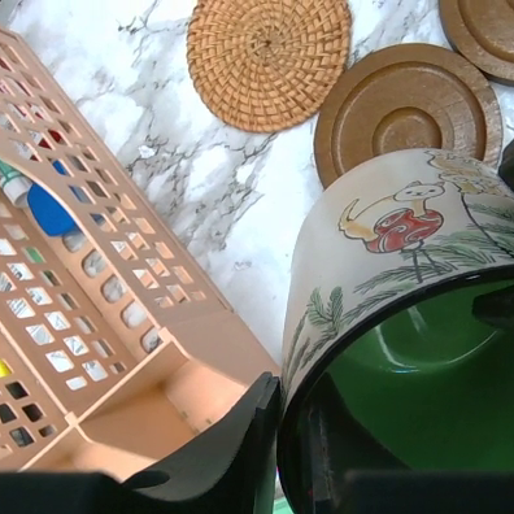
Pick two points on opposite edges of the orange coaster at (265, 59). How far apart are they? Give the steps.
Actual size ≈ 10.2 cm
Edge pixels: (188, 66), (344, 66)
Apparent size = 344 - 188 = 156 px
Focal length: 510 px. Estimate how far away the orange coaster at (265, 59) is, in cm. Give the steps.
Distance from the camera = focal length * actual size / apparent size = 510 * 10.2 / 156 = 33.3 cm
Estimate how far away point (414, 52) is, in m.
0.291
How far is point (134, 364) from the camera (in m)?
0.359
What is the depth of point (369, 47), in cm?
30.5
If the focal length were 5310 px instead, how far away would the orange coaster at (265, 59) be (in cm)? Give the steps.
Distance from the camera = focal length * actual size / apparent size = 5310 * 10.2 / 156 = 347.2 cm
